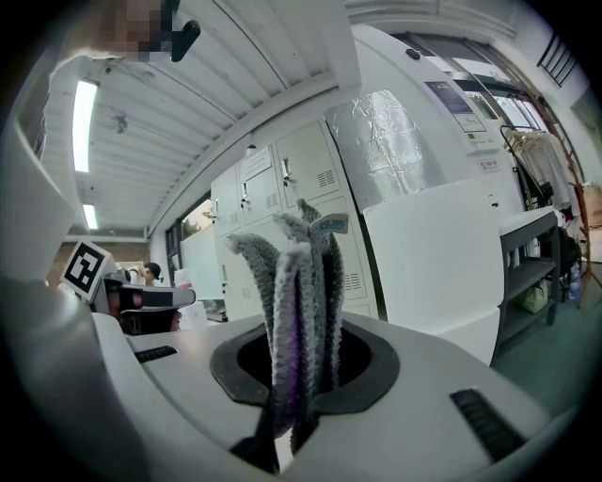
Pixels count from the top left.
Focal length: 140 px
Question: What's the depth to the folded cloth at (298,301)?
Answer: 54 mm

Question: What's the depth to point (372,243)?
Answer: 458 mm

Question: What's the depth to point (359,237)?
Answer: 523 mm

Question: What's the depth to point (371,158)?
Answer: 579 mm

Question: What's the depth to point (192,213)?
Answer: 2363 mm

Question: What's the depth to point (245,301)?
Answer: 744 mm

